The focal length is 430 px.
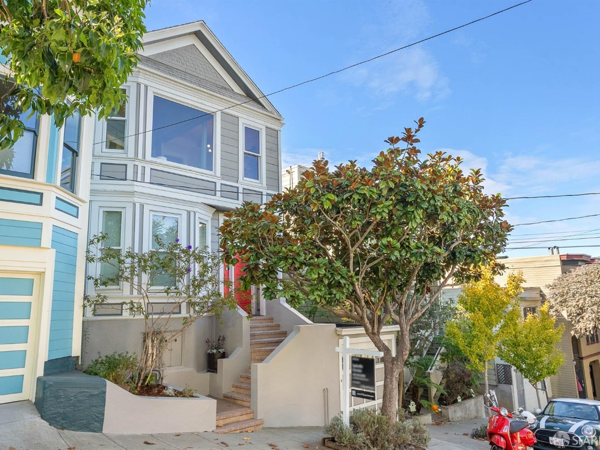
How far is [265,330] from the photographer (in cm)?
1283

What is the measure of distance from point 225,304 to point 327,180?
12.6 ft

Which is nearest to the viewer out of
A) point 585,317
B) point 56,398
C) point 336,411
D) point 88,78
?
point 88,78

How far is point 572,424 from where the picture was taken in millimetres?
11050

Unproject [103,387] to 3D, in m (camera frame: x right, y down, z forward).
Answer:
(-3.31, 2.74, 7.21)

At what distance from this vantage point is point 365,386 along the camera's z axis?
846 centimetres

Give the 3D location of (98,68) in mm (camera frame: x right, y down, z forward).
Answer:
(-2217, -1725, 4709)

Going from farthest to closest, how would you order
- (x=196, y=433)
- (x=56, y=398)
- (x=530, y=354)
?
1. (x=530, y=354)
2. (x=196, y=433)
3. (x=56, y=398)

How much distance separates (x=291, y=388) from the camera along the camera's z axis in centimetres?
1037

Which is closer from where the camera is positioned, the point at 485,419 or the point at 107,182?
the point at 107,182

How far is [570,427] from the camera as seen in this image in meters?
10.9

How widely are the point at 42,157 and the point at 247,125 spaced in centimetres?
737

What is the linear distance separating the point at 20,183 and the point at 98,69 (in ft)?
13.0

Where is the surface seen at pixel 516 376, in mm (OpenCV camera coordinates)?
(8768, 6127, 17867)

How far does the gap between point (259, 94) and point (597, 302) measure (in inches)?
682

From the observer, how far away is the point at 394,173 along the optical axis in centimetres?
844

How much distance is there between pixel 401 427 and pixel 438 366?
7.55 meters

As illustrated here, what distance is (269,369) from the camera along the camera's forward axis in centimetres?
1020

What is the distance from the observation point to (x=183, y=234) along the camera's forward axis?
1187 cm

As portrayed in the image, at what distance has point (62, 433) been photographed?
6.69 meters

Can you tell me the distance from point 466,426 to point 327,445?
686 centimetres

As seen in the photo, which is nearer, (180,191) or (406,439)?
(406,439)

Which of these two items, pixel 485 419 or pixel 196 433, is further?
pixel 485 419
